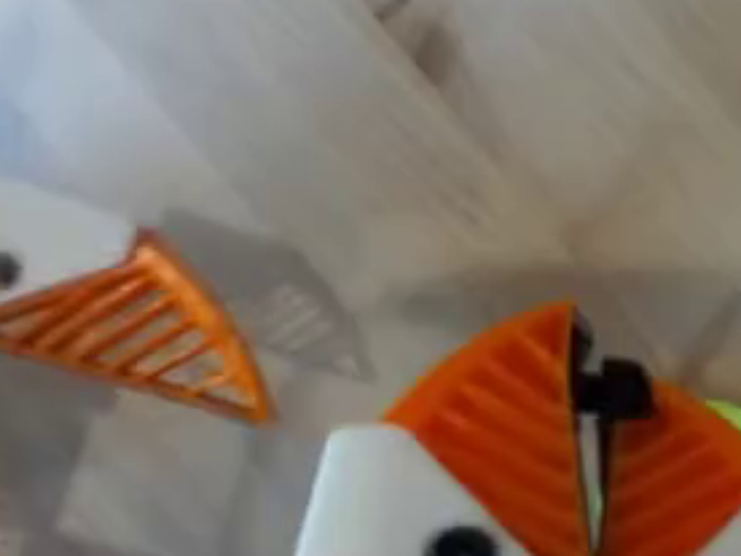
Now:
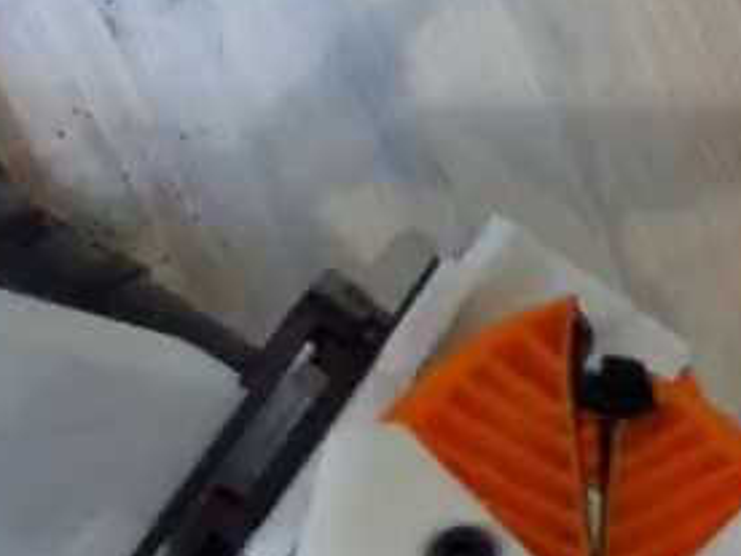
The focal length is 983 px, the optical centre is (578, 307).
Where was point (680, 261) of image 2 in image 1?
[338, 229]
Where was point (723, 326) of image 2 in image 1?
[399, 279]
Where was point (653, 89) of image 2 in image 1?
[264, 79]
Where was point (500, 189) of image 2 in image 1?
[145, 207]
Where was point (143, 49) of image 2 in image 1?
out of view
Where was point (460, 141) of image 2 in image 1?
[95, 173]
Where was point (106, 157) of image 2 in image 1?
out of view
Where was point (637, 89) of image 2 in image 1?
[249, 83]
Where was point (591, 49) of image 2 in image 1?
[195, 58]
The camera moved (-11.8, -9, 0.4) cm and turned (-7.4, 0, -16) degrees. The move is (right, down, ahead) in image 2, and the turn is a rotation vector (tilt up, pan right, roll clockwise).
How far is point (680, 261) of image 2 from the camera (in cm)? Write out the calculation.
Match in image 1: (338, 229)
Lens distortion: small
With the camera's turn undone = (338, 229) rotated by (7.4, 0, 16) degrees = (382, 36)
Shift in x = 382 - 680 = -298 px
Pixels from centre = 382 - 578 = -196 px
Depth = (focal length * move right - pixels from centre * move ahead) / shift = (983 * (-11.8) - (-196) * 0.4) / (-298) = (-11599.4 - (-78.4)) / (-298) = -11521 / (-298) = 38.7 cm
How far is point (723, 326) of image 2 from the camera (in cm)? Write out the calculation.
Match in image 1: (399, 279)
Lens distortion: small
With the camera's turn undone = (399, 279) rotated by (7.4, 0, 16) degrees = (429, 103)
Shift in x = 429 - 723 = -294 px
Pixels from centre = 429 - 578 = -149 px
Depth = (focal length * move right - pixels from centre * move ahead) / shift = (983 * (-11.8) - (-149) * 0.4) / (-294) = (-11599.4 - (-59.6)) / (-294) = -11539.8 / (-294) = 39.3 cm
